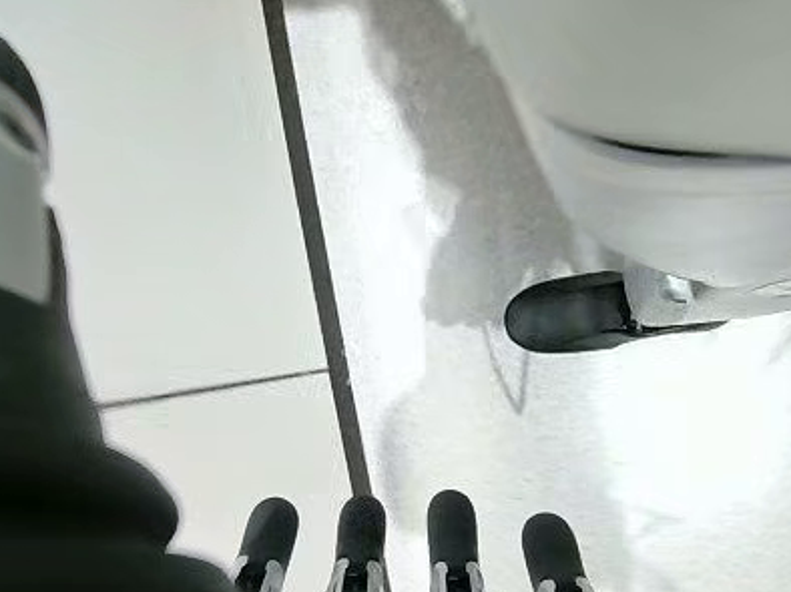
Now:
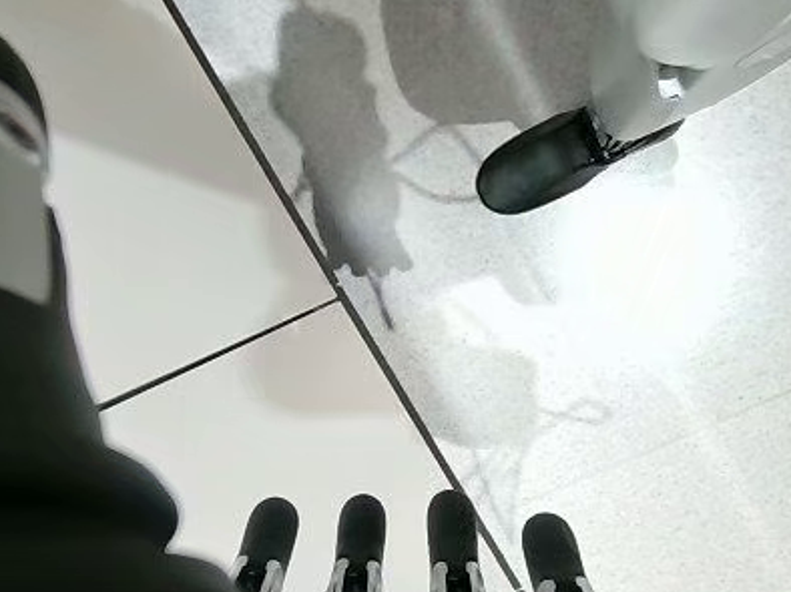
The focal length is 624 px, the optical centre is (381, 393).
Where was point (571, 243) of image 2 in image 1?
[581, 398]
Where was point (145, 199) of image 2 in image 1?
[127, 221]
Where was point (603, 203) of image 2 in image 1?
[625, 371]
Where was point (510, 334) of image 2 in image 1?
[493, 465]
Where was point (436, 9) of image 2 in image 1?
[521, 133]
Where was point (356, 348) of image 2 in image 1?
[322, 426]
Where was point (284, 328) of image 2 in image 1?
[236, 386]
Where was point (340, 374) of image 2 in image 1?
[286, 449]
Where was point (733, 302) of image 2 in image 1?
[731, 519]
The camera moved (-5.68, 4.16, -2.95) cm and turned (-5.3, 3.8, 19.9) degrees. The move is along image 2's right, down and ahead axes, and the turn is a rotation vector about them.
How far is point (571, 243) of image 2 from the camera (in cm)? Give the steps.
Same point in image 1: (581, 398)
Lens distortion: small
Corrected for the turn = (581, 398) rotated by (5.3, -3.8, -19.9) degrees = (519, 281)
Disparity in x = 519 − 571 = -52 px
Pixels from centre = 519 − 381 = 138 px
Depth = (focal length × move right − pixels from centre × move ahead) / disparity = (624 × (-5.68) − 138 × (-2.95)) / (-52) = (-3544.32 − (-407.1)) / (-52) = -3137.22 / (-52) = 60.3 cm
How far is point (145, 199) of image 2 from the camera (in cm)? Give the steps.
Same point in image 1: (127, 221)
Lens distortion: small
Corrected for the turn = (127, 221) rotated by (5.3, -3.8, -19.9) degrees = (14, 263)
Disparity in x = 14 − 145 = -131 px
Pixels from centre = 14 − 381 = -367 px
Depth = (focal length × move right − pixels from centre × move ahead) / disparity = (624 × (-5.68) − (-367) × (-2.95)) / (-131) = (-3544.32 − 1082.65) / (-131) = -4626.97 / (-131) = 35.3 cm
